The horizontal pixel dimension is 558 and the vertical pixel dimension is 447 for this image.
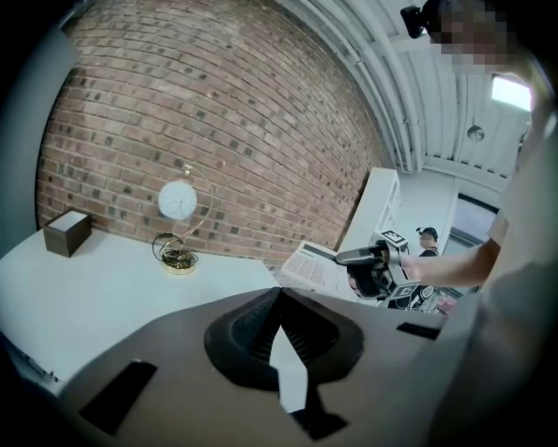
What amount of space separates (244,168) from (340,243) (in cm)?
128.0

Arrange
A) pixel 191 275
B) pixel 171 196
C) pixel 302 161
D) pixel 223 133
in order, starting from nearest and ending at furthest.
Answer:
pixel 171 196 → pixel 191 275 → pixel 223 133 → pixel 302 161

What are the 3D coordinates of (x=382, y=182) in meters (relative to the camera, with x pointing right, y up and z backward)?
(1.014, 0.405, -1.087)

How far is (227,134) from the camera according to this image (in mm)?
522

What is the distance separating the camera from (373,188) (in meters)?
1.150

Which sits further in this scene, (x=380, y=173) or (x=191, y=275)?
(x=380, y=173)

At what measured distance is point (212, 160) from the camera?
1.744 ft

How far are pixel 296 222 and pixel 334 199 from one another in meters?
0.430

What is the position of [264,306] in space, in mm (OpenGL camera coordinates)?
(-11, -57, -82)

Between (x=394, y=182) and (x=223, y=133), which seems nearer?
(x=223, y=133)

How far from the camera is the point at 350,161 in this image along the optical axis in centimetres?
105.0

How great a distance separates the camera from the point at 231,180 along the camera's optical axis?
0.611m

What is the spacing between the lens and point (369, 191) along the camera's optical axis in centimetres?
118.0

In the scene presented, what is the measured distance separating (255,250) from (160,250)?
52.9 centimetres

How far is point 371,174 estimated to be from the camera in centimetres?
118.8

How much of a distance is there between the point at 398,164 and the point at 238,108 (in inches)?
106.41

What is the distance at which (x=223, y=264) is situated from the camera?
25.44 inches
